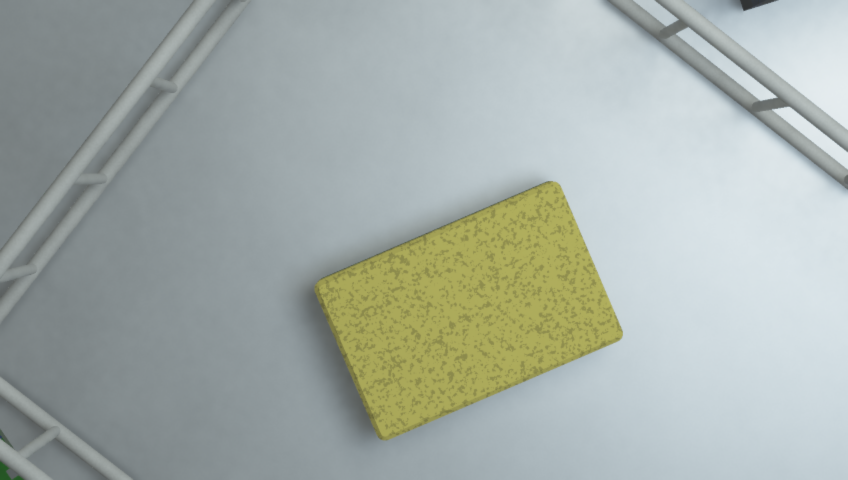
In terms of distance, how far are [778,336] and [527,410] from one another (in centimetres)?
11.3

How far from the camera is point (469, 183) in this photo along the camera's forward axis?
2.760 ft

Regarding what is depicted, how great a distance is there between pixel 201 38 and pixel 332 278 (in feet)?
0.391

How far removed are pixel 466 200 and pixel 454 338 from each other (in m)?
0.063

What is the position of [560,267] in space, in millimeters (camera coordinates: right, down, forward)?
(57, 12, 818)

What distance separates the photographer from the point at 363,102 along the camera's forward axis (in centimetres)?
84.0

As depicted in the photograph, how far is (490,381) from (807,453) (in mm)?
144

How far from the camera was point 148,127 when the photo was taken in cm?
83.3

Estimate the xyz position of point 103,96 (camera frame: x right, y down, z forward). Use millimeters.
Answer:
(-138, -62, 840)

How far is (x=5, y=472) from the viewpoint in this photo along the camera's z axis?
68.12 inches

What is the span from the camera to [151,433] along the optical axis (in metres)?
0.845

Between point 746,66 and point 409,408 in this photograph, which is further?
point 409,408

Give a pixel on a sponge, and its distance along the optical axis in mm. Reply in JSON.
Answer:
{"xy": [468, 310], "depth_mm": 818}

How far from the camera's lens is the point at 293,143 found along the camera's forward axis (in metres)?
0.841

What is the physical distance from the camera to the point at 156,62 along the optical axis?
74.4cm

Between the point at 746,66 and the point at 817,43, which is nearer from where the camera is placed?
the point at 746,66

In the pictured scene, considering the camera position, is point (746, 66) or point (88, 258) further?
point (88, 258)

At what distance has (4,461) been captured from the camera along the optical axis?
75.0cm
